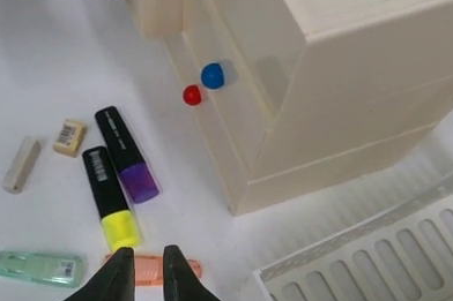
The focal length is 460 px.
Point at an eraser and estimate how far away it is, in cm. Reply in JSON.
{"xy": [28, 153], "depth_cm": 42.9}
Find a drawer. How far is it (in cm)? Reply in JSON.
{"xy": [267, 34], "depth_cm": 23.6}
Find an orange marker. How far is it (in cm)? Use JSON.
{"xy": [148, 266], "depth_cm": 39.4}
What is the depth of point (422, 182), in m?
0.433
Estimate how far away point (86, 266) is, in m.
0.406
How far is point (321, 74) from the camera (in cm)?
23.0
